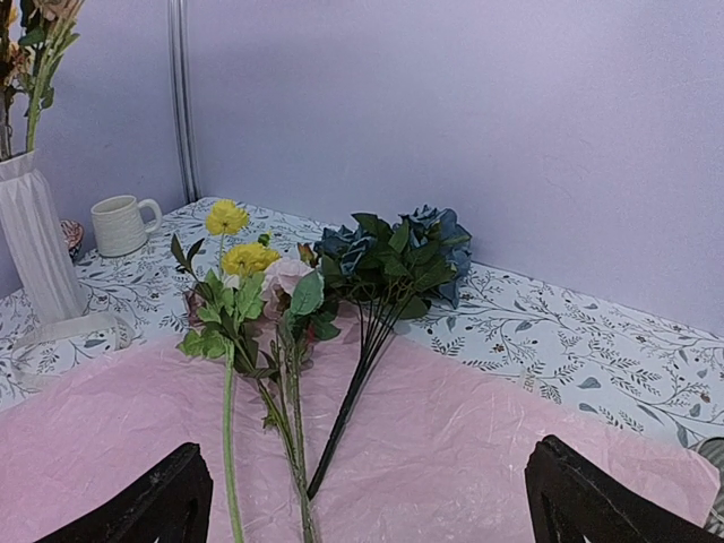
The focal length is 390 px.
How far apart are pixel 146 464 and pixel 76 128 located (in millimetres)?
647

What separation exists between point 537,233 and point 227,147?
2.068 ft

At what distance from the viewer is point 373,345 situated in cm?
40.3

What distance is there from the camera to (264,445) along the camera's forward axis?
0.30 m

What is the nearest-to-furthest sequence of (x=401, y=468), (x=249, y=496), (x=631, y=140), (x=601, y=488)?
(x=601, y=488) < (x=249, y=496) < (x=401, y=468) < (x=631, y=140)

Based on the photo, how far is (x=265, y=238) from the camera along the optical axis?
0.54 meters

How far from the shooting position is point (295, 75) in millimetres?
607

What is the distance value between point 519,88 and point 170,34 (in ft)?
2.38

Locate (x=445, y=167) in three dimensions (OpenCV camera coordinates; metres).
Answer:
(0.122, -0.152, 0.555)

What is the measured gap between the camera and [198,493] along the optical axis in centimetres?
8.8

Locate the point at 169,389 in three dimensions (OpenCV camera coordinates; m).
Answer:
(-0.198, 0.123, 0.345)

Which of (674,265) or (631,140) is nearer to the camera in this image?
(631,140)

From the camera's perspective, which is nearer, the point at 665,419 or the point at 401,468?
the point at 401,468

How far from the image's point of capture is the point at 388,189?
2.036 feet

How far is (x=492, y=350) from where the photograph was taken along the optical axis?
1.389 feet

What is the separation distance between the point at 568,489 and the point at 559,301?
49.3cm

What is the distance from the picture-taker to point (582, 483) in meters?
0.07

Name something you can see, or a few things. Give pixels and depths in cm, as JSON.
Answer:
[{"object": "cream mug", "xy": [122, 224], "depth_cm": 57.7}]
